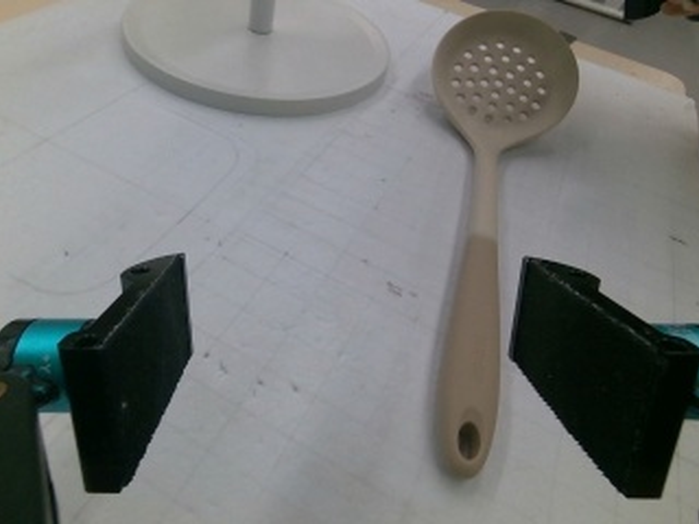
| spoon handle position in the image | (x=475, y=328) |
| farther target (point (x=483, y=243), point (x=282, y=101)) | point (x=282, y=101) |
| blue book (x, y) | not in the image |
